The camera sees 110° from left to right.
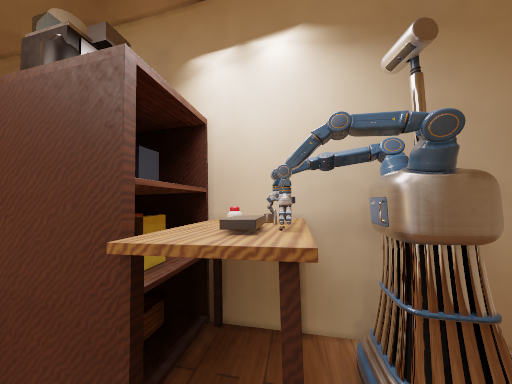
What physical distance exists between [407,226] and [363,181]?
60.8 cm

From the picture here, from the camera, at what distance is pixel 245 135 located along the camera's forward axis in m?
1.438

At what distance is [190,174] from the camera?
1491 millimetres

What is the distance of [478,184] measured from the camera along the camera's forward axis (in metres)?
0.632

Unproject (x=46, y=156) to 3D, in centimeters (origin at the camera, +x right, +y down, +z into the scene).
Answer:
(-98.7, -16.7, 85.3)

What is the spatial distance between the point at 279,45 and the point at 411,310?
5.910ft

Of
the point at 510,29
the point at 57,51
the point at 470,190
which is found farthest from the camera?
the point at 510,29

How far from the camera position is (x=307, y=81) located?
4.442 feet

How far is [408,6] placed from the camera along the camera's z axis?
123.3cm

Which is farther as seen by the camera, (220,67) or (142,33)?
(142,33)

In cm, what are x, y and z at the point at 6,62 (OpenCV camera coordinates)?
(-292.0, -151.5, 212.0)

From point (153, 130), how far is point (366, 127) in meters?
1.621

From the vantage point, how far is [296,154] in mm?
817

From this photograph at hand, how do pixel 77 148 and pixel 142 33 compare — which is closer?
pixel 77 148

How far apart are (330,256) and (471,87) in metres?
1.385

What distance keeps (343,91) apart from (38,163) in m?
1.813

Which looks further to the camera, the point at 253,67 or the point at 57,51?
the point at 253,67

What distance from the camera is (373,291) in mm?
1191

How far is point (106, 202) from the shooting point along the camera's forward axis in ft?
2.504

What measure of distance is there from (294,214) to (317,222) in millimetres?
168

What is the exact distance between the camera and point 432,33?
75.5 centimetres

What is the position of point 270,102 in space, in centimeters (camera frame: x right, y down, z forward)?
(11.3, -69.5, 140.7)

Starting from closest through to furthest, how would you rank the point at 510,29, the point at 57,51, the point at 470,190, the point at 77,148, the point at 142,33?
the point at 470,190 < the point at 77,148 < the point at 57,51 < the point at 510,29 < the point at 142,33
